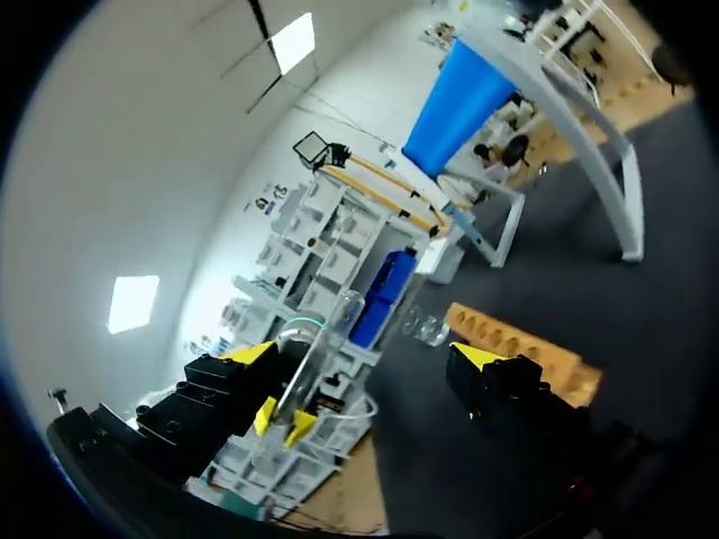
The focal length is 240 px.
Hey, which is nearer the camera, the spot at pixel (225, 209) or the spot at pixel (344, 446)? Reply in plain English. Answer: Pretty sure it's the spot at pixel (344, 446).
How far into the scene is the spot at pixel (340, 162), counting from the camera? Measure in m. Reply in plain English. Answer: Maybe 2.12 m.
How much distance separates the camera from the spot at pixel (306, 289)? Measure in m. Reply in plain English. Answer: Close to 2.28 m.
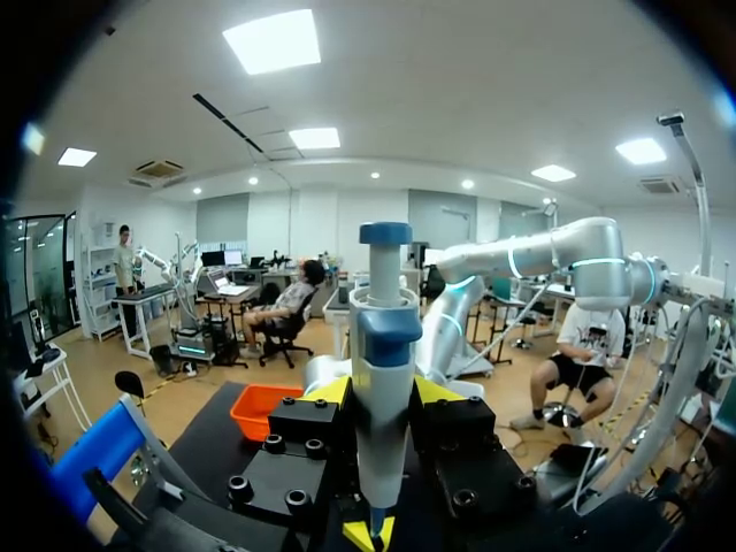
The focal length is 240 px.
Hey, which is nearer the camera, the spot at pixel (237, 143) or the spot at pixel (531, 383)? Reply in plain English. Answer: Pretty sure it's the spot at pixel (531, 383).
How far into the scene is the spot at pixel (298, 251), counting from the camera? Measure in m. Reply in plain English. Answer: Maybe 5.12 m.
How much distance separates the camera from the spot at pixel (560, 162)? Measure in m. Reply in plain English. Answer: Close to 2.52 m.
